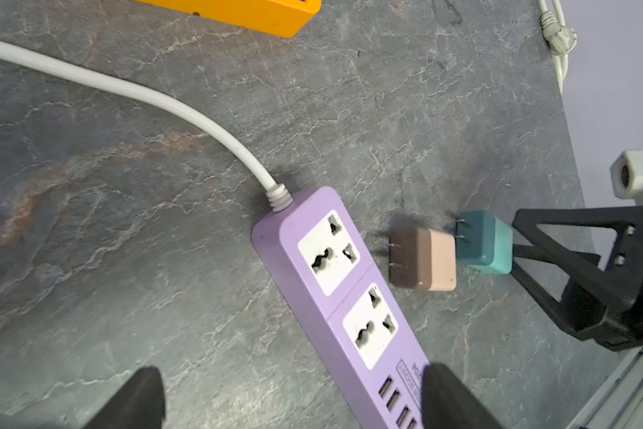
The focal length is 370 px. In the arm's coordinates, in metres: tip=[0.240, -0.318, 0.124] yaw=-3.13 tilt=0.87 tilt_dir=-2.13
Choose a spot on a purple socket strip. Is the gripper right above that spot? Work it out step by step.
Purple socket strip: at (344, 310)
Spot straight below the gripper: (161, 334)
Offset right in the image ≈ 0.092 m
Offset up in the image ≈ 0.008 m
Image right, in the arm's axes = (cos(yaw), sin(yaw)) = (cos(-3.13), sin(-3.13)) = (-1.000, -0.012)
Image up, in the arm's axes = (-sin(yaw), cos(yaw)) = (0.012, -1.000)
Move = offset right * image right + offset up * image up = 0.092 * (-1.000, -0.012) + 0.008 * (0.012, -1.000) = (-0.092, -0.009) m
Goal = tip + move = (0.240, -0.318) + (-0.092, -0.009) = (0.148, -0.327) m
Distance to move = sqrt((-0.092)^2 + (-0.009)^2) = 0.092 m
Lined up (within 0.02 m)? 0.092 >= 0.02, so no
